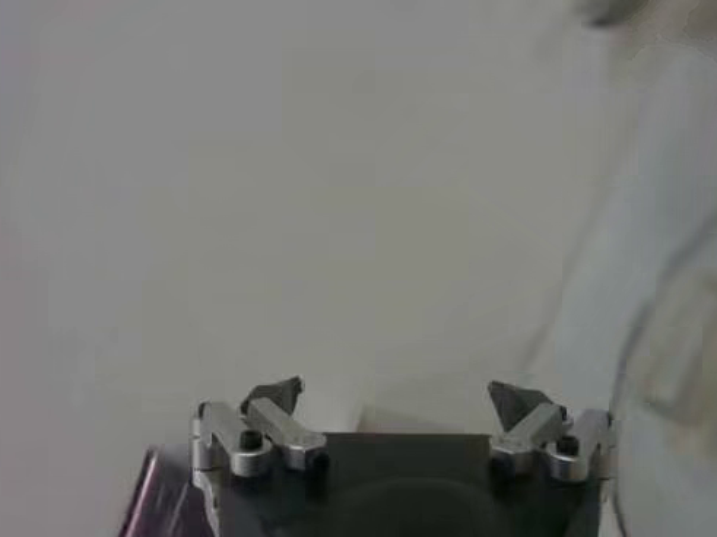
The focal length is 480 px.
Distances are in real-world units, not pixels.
<question>distance the point at (669, 292) and the point at (643, 234)
Reply in plain English.</question>
<answer>Looks like 8.7 cm.</answer>
<question>Looking at this photo, what's the depth of the point at (488, 359)? Reply in plain English.</question>
<answer>Roughly 65.8 cm from the viewpoint.</answer>
<question>Let me know the depth of the point at (259, 116). Reply in plain English.</question>
<answer>The depth is 66.6 cm.</answer>
<question>Quick one: depth of the point at (190, 62)? Reply in plain English.</question>
<answer>The depth is 67.0 cm.</answer>
<question>Let me check the distance from the point at (190, 62) to the point at (259, 116). Reply in plain English.</question>
<answer>Roughly 12.2 cm in a straight line.</answer>
<question>Tell me the distance from the viewpoint to the point at (549, 299). Reply in plain English.</question>
<answer>It's 63.0 cm away.</answer>
<question>What distance is the point at (643, 234) from the camera at? Reply in plain English.</question>
<answer>Depth: 45.7 cm.</answer>
<question>how about the point at (669, 292), is it farther than 65 cm from the camera
Reply YES or NO.</question>
<answer>NO</answer>
